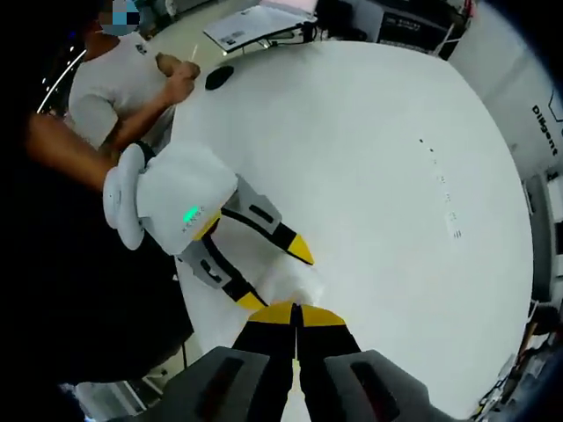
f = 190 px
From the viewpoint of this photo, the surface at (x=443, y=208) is 31.2 centimetres away.
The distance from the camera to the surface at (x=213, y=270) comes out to 16.6 centimetres.
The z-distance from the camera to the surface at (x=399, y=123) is 35.4 centimetres.
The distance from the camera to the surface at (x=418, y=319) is 27.6 centimetres.
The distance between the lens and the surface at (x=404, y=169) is 33.3 centimetres.
